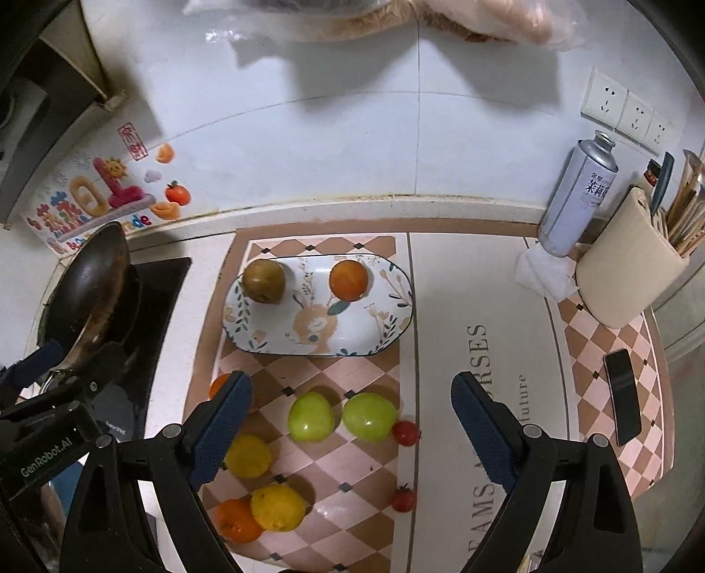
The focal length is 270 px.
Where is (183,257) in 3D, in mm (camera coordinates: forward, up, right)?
(501, 90, -359)

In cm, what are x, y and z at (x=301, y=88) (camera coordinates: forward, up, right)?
(27.7, 28.0, -6.6)

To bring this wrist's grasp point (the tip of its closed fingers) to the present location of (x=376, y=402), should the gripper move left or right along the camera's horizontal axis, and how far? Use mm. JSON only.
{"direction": "right", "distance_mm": 27}

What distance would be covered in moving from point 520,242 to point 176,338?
64.1cm

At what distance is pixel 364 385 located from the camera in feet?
1.111

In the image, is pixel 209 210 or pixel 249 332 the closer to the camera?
pixel 249 332

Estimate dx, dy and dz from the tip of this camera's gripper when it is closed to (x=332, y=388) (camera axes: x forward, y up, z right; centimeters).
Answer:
(21.2, -7.9, -2.5)

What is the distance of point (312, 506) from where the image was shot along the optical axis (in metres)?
0.264

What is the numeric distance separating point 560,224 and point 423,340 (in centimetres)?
31.9

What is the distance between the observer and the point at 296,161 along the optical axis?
1.281 ft

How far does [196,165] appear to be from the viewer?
0.379 metres

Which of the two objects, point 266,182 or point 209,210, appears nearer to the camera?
point 266,182

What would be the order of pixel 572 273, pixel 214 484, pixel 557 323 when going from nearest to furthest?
pixel 214 484 < pixel 557 323 < pixel 572 273

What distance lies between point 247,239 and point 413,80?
1.320ft

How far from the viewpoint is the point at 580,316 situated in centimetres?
33.7

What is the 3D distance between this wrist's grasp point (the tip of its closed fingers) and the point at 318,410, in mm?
183

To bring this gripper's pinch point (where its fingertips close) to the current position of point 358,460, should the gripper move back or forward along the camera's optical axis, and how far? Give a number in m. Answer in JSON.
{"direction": "forward", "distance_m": 0.162}

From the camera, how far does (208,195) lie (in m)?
0.444

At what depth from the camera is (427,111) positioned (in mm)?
299

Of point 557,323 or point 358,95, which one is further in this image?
point 557,323

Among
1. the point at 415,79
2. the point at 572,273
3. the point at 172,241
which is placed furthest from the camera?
the point at 172,241

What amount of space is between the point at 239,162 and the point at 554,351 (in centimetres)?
58.3

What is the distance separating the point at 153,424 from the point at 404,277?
0.469 m

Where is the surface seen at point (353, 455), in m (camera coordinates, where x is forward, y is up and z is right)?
(0.295, -0.190, 0.004)

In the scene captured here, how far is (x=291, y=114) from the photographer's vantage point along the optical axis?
12.36 inches

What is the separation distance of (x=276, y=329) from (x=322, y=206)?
0.751 ft

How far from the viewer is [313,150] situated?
371 millimetres
